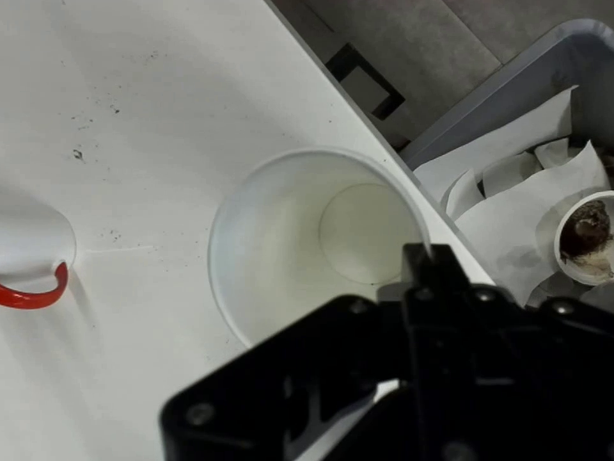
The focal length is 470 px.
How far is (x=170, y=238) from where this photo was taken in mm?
437

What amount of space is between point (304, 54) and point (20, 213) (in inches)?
11.97

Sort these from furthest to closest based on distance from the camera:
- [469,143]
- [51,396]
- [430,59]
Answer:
[430,59]
[469,143]
[51,396]

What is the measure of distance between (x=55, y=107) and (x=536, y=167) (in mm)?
705

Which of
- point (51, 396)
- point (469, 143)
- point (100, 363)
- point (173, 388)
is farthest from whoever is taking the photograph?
point (469, 143)

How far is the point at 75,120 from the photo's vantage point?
0.48m

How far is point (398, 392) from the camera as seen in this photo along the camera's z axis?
0.09m

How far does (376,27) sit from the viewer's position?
4.004ft

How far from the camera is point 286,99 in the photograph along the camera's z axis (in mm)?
382

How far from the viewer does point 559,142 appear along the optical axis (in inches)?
29.41

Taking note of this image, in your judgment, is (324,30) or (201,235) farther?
(324,30)

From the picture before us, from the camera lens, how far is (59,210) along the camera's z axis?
1.630ft

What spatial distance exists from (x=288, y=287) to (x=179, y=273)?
0.22 metres

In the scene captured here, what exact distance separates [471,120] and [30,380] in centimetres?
61.6

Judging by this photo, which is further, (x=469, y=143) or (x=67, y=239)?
(x=469, y=143)

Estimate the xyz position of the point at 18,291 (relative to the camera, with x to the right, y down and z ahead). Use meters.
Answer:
(-0.239, 0.051, 0.409)

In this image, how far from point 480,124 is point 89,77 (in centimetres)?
48.3

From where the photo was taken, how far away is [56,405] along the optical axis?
1.666 ft

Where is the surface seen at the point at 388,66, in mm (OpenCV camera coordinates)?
(213, -427, 1211)

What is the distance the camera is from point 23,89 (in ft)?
1.69

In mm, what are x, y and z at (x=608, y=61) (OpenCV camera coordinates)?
(375, -211, 559)

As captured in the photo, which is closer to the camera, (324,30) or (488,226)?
(488,226)

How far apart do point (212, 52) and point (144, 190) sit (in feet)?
0.46
